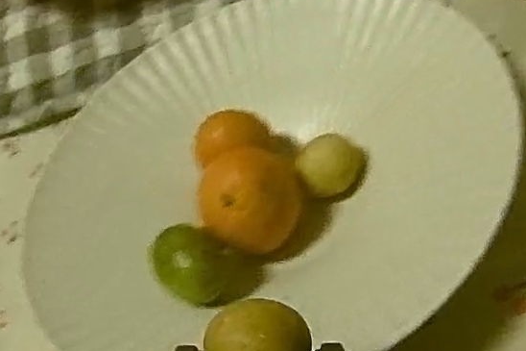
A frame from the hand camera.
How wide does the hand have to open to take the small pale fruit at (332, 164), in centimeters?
about 2.6 cm
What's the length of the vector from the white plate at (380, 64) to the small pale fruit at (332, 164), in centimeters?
about 5.3 cm
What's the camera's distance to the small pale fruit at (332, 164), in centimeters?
about 28.8 cm
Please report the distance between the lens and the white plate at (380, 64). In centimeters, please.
about 30.7 cm
